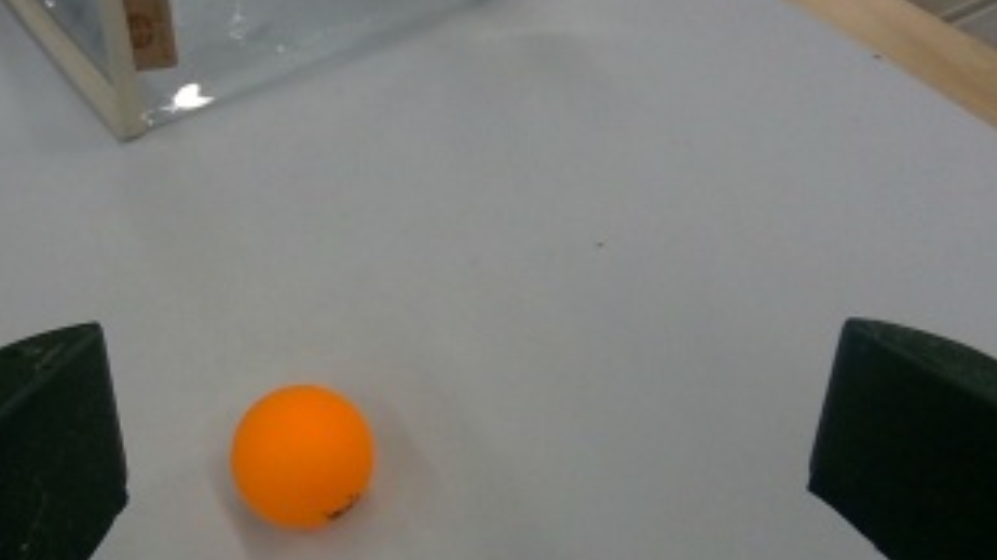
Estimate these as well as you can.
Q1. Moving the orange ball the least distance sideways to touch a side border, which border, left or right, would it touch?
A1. left

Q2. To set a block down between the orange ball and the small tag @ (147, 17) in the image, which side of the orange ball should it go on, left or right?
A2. left

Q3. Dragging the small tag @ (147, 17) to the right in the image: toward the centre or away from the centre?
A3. toward the centre

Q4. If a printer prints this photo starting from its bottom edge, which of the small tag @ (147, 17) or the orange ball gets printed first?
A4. the orange ball

